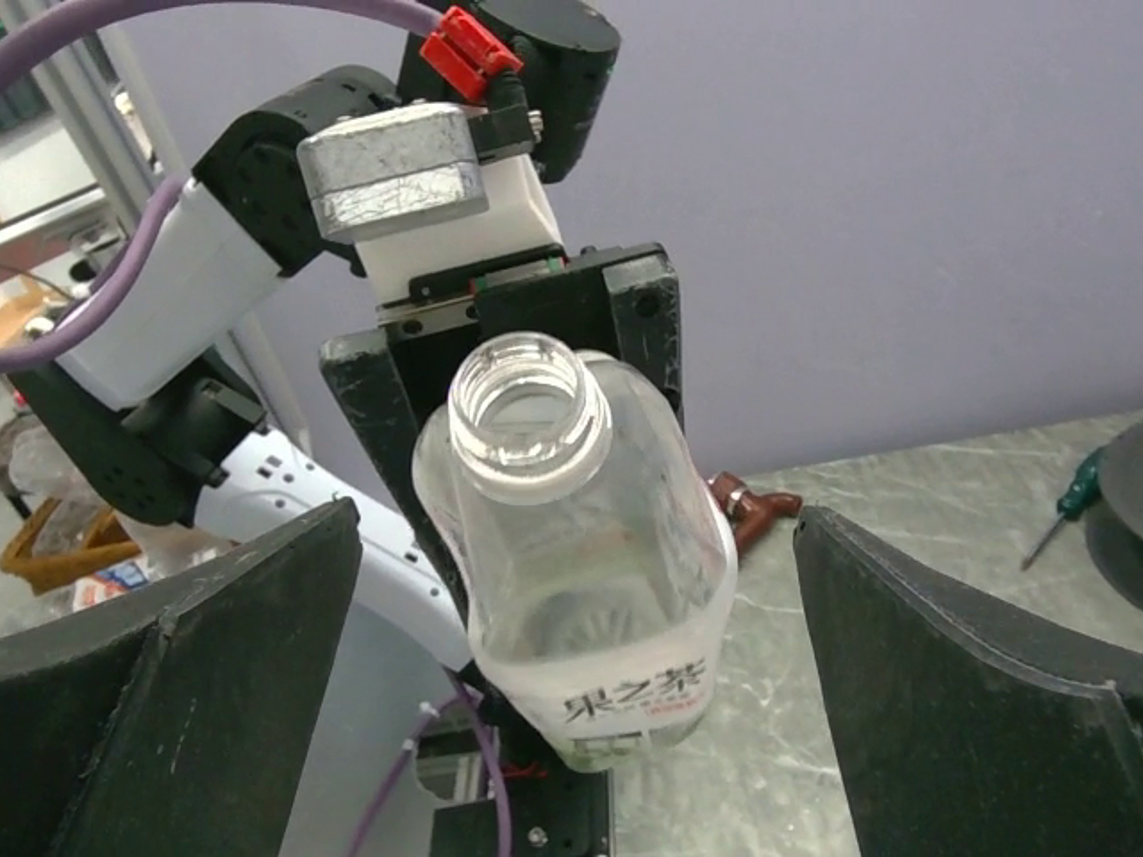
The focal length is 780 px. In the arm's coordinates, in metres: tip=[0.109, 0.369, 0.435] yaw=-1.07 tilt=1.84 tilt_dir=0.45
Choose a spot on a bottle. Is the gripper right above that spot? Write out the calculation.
Bottle: at (559, 490)
Going straight down, the gripper lands at: (613, 663)
Error right in the image ≈ -0.002 m
Error up in the image ≈ 0.008 m
Image right, in the arm's axes = (cos(yaw), sin(yaw)) = (cos(-1.07), sin(-1.07)) = (0.480, -0.877)
Image up, in the arm's axes = (-sin(yaw), cos(yaw)) = (0.877, 0.480)
Move = error right · image right + error up · image up = -0.002 · (0.480, -0.877) + 0.008 · (0.877, 0.480) = (0.006, 0.006) m
New position = tip + move = (0.109, 0.369) + (0.006, 0.006) = (0.115, 0.375) m
Distance to move = √(0.006² + 0.006²) = 0.008 m
Lined up (within 0.02 m)? 0.008 < 0.02, so yes
